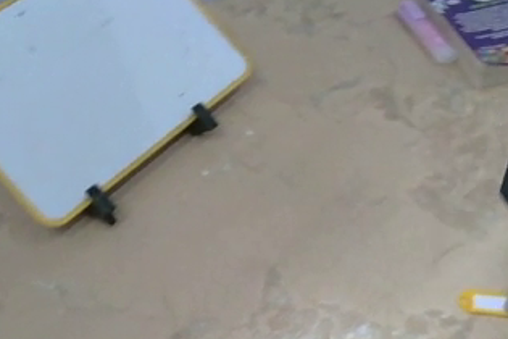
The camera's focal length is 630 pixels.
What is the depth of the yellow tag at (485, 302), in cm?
48.6
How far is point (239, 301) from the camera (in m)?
0.538
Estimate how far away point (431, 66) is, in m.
0.693
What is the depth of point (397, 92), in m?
0.674
